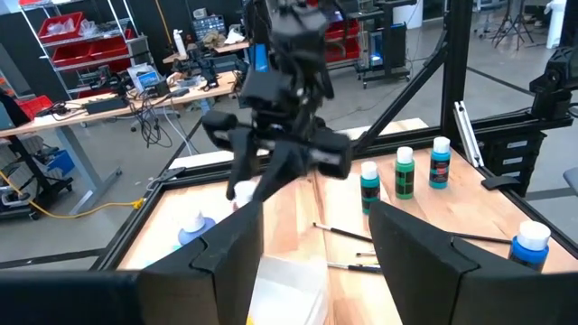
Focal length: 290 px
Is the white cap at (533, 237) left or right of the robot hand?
right
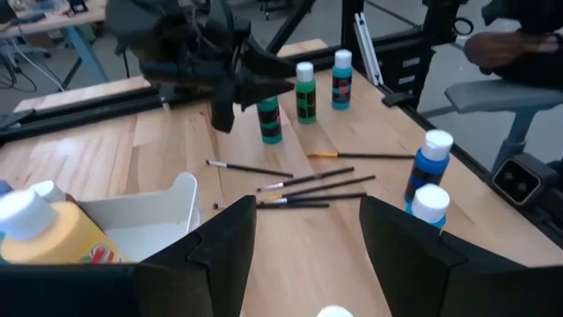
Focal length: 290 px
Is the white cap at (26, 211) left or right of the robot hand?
left
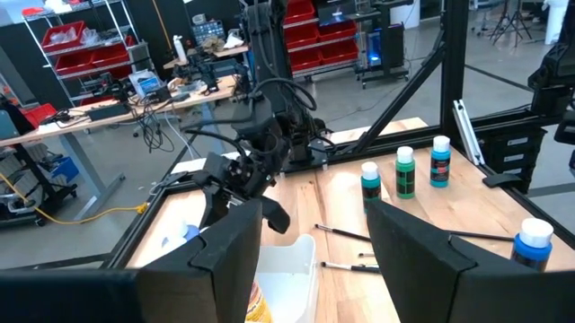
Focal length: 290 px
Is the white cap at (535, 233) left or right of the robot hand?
right
